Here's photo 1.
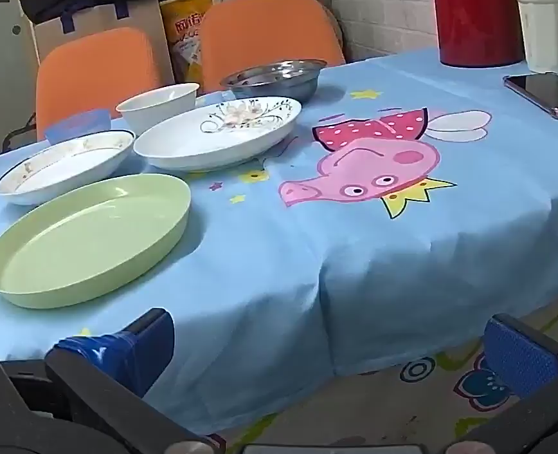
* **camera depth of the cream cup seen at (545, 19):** 520 mm.
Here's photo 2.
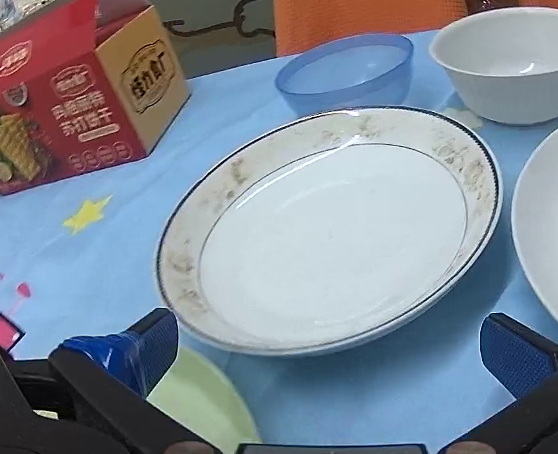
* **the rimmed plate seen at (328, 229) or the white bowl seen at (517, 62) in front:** The rimmed plate.
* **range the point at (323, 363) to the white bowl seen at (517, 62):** 258 mm.
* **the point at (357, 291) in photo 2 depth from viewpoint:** 219 mm.
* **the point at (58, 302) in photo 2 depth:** 298 mm.
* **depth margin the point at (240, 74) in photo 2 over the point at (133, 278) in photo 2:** 207 mm.
